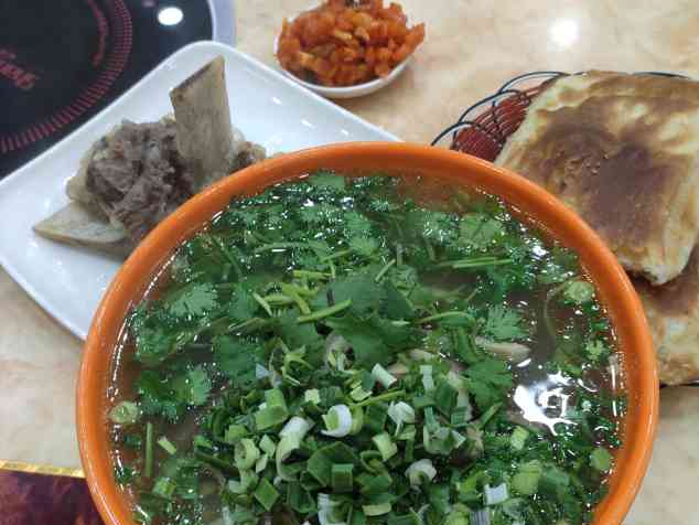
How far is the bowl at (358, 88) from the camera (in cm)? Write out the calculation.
Edges: (272, 48), (405, 70)
Real size ≈ 8.6 cm
Size in the image = sqrt((405 - 272)^2 + (70 - 48)^2) = 135 px
Focal length ≈ 740 px
Depth = focal length * real size / size in the image = 740 * 8.6 / 135 = 47.1 cm
